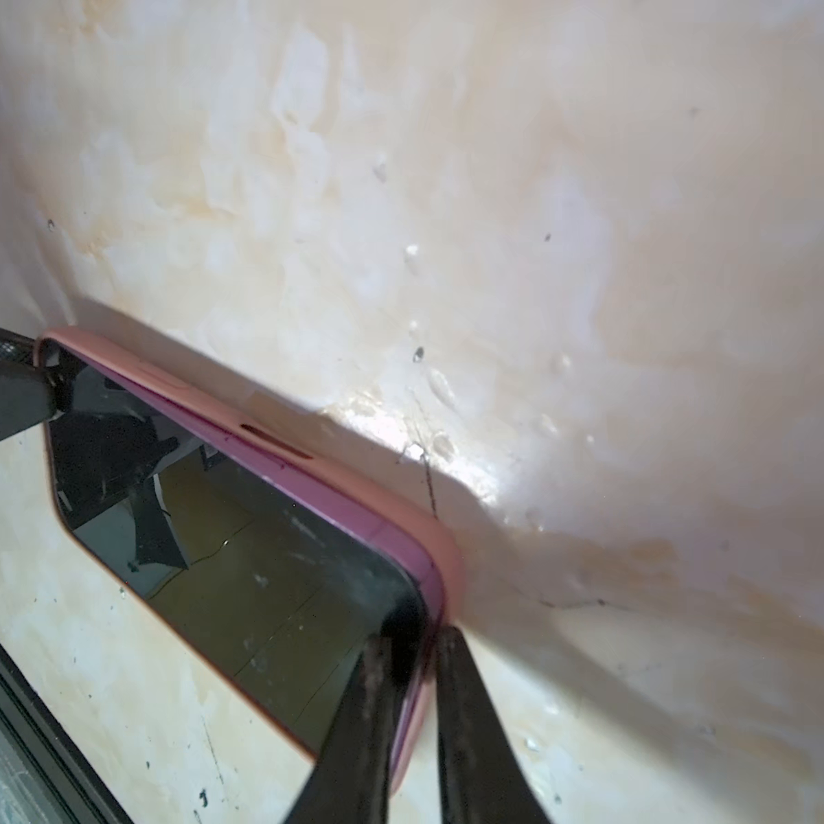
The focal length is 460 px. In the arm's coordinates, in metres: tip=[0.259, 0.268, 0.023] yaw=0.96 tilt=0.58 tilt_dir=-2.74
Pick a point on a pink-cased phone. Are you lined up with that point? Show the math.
Pink-cased phone: at (382, 519)
Going straight down, the gripper lands at: (407, 653)
Error right in the picture ≈ -0.009 m
Error up in the picture ≈ 0.023 m
Picture right, in the arm's axes = (cos(yaw), sin(yaw)) = (cos(0.96), sin(0.96)) = (0.574, 0.819)
Picture up, in the arm's axes = (-sin(yaw), cos(yaw)) = (-0.819, 0.574)
Move = error right · picture right + error up · picture up = -0.009 · (0.574, 0.819) + 0.023 · (-0.819, 0.574) = (-0.024, 0.006) m
New position = tip + move = (0.259, 0.268) + (-0.024, 0.006) = (0.235, 0.274) m
Distance to move = √((-0.024)² + 0.006²) = 0.025 m
Lined up (within 0.02 m)? 0.025 ≥ 0.02, so no
